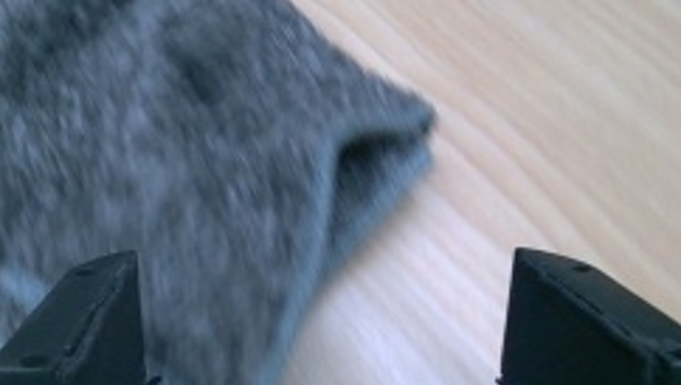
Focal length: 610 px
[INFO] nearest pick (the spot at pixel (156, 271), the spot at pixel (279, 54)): spot at pixel (156, 271)
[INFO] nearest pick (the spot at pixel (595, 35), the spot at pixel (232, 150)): spot at pixel (232, 150)
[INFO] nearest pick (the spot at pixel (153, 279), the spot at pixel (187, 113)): spot at pixel (153, 279)
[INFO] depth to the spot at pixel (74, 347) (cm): 6.7
